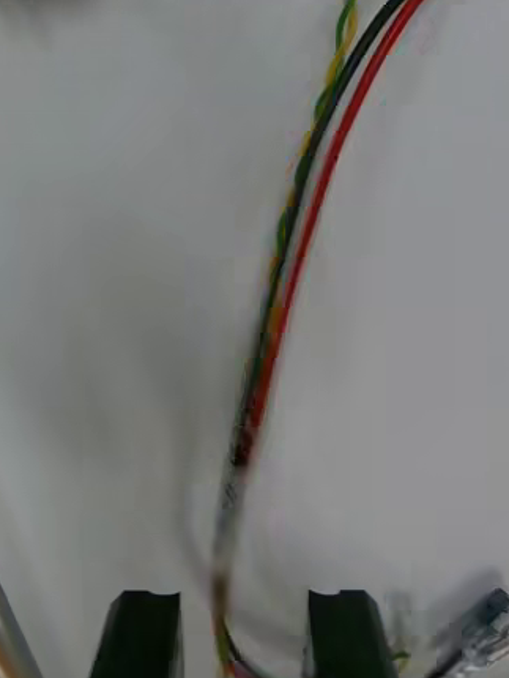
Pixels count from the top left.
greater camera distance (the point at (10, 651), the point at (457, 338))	the point at (10, 651)
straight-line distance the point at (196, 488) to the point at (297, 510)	22 millimeters
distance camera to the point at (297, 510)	134 millimeters
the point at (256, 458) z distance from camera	129 millimeters
